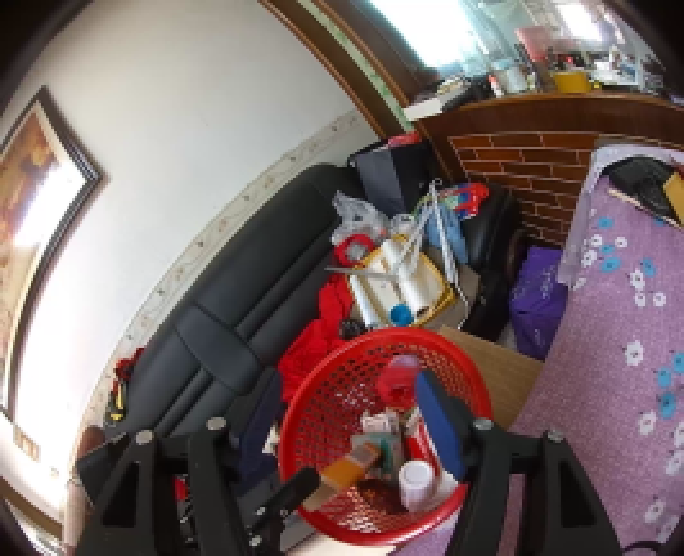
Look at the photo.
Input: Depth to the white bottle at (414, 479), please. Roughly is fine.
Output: Roughly 17 cm.
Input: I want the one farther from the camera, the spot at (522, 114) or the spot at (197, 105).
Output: The spot at (197, 105).
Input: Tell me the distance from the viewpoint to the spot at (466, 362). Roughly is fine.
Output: Roughly 19 cm.
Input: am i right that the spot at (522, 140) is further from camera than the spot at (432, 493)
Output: Yes.
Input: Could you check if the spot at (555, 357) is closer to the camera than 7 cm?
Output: No.
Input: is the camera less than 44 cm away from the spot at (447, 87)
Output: No.
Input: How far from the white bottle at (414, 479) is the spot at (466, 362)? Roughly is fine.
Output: Roughly 10 cm.
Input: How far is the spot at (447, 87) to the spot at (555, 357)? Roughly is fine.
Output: Roughly 92 cm.
